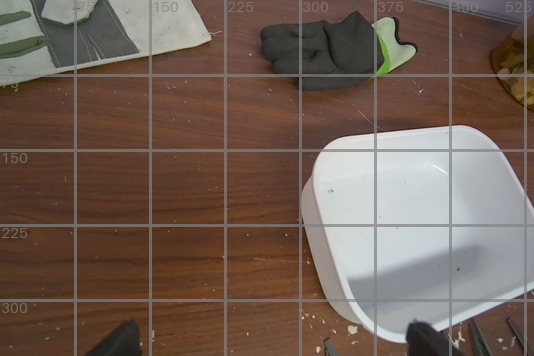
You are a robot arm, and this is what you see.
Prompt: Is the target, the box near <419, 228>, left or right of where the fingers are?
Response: Right

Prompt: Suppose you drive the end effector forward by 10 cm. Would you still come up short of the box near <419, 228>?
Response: Yes

